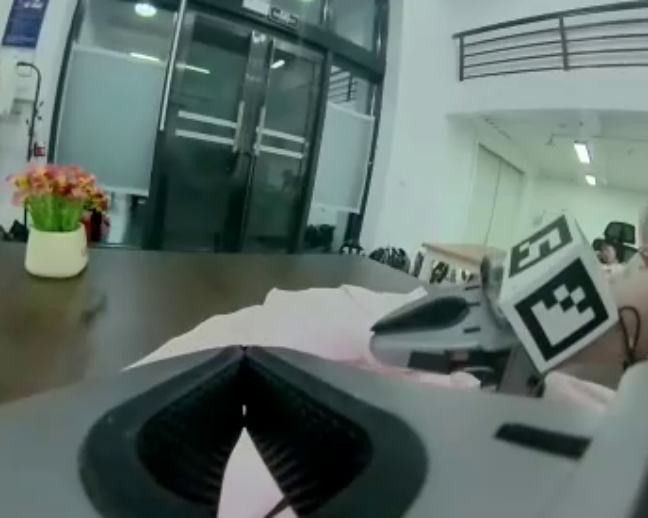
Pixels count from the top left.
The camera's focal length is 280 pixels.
Does the spot at [110, 130] appear deeper in the image than the spot at [468, 59]? Write 1 for yes and 0 for no. Answer: 0
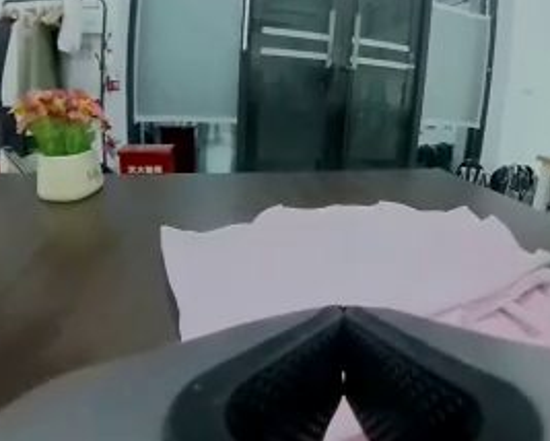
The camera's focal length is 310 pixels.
Does the spot at [91, 287] appear deeper in the image than the spot at [262, 71]? Write 1 for yes and 0 for no. Answer: 0
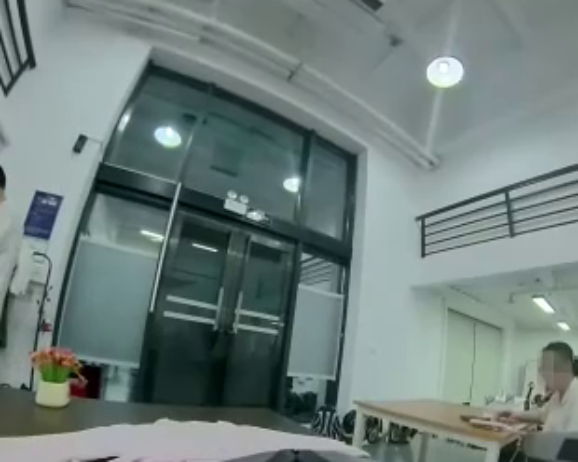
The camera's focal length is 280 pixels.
Does the spot at [263, 423] appear deeper in the image than the spot at [403, 105]? Write 1 for yes and 0 for no. Answer: 0
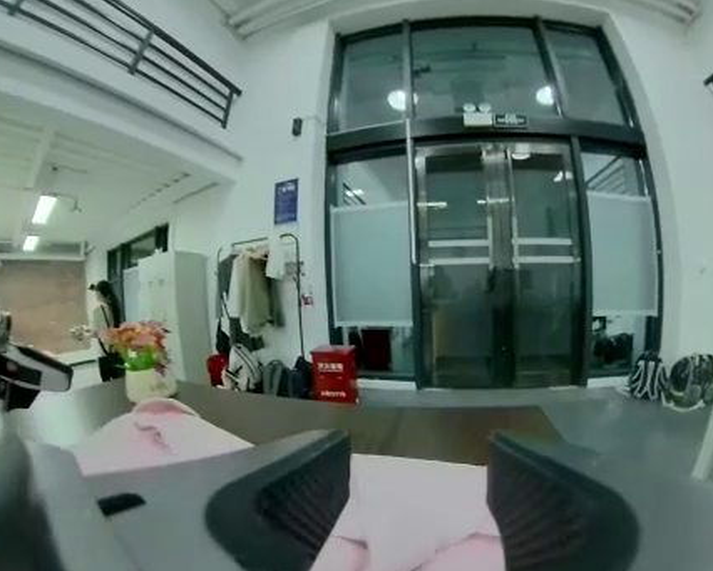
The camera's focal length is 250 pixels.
Does the spot at [295, 114] appear deeper in the image than the spot at [487, 236]? Write 1 for yes and 0 for no. Answer: 1
